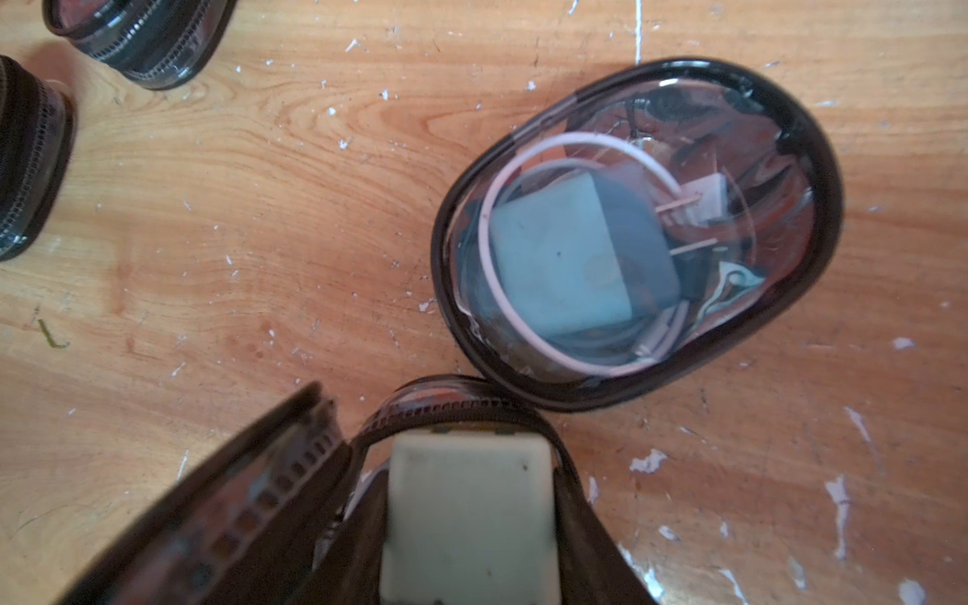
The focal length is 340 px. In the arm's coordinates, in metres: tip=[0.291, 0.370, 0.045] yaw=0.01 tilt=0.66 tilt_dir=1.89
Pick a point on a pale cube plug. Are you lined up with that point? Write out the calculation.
Pale cube plug: pixel (467, 513)
Going straight down, the gripper lands at: (475, 488)
Error right in the picture ≈ 0.002 m
Error up in the picture ≈ 0.001 m
Picture right, in the arm's axes = (cos(yaw), sin(yaw)) = (cos(0.01), sin(0.01)) = (1.000, 0.010)
Picture up, in the arm's axes = (-sin(yaw), cos(yaw)) = (-0.010, 1.000)
Move = error right * picture right + error up * picture up = 0.002 * (1.000, 0.010) + 0.001 * (-0.010, 1.000) = (0.002, 0.001) m
Target = tip + move = (0.291, 0.370) + (0.002, 0.001) = (0.293, 0.371) m
Distance to move = sqrt(0.002^2 + 0.001^2) = 0.002 m
Lined up (within 0.02 m)? 0.002 < 0.02, so yes
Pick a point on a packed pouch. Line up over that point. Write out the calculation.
Packed pouch: pixel (634, 236)
Going straight down, the gripper lands at: (475, 488)
Error right in the picture ≈ 0.044 m
Error up in the picture ≈ 0.064 m
Picture right, in the arm's axes = (cos(yaw), sin(yaw)) = (cos(0.01), sin(0.01)) = (1.000, 0.010)
Picture up, in the arm's axes = (-sin(yaw), cos(yaw)) = (-0.010, 1.000)
Move = error right * picture right + error up * picture up = 0.044 * (1.000, 0.010) + 0.064 * (-0.010, 1.000) = (0.043, 0.064) m
Target = tip + move = (0.291, 0.370) + (0.043, 0.064) = (0.334, 0.434) m
Distance to move = sqrt(0.043^2 + 0.064^2) = 0.077 m
Lined up before the move (within 0.02 m)? 0.077 >= 0.02, so no
